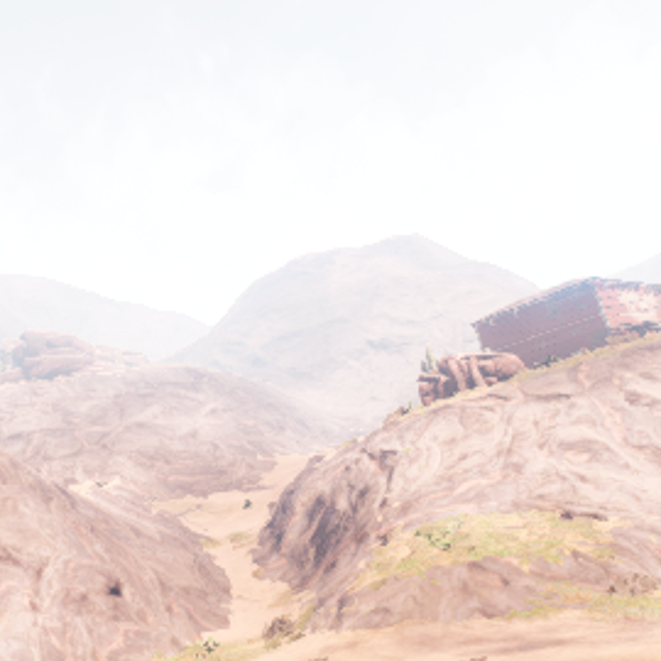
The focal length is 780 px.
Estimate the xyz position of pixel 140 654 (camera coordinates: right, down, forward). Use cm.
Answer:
(-628, 1068, 2466)

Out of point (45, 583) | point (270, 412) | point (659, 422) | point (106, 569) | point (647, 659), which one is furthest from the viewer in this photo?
point (270, 412)

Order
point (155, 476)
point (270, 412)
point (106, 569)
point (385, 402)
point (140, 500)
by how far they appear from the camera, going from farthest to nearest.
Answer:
point (385, 402) → point (270, 412) → point (155, 476) → point (140, 500) → point (106, 569)

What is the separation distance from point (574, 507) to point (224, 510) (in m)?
27.4

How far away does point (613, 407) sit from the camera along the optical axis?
32037 mm

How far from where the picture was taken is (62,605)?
24877 mm

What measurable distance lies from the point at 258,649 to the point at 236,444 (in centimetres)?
3843

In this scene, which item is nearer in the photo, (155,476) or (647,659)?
(647,659)

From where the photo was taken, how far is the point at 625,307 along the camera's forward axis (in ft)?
173

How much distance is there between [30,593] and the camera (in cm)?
2466

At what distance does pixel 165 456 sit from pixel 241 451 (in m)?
6.23

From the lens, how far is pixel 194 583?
30738mm

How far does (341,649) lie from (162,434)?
41.7 m

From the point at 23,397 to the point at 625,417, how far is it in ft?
157

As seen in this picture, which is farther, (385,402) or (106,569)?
(385,402)

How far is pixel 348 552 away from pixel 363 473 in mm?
5332

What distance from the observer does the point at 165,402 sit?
212 feet

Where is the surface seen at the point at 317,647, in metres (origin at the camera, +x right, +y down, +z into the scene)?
(-0.60, 9.30, 23.08)

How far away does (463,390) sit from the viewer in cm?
3958

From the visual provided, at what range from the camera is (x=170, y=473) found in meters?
57.6

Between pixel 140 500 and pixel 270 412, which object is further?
pixel 270 412

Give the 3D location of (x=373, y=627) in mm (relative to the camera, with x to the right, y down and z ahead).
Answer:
(982, 8604, 23114)

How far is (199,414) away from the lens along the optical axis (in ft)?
213
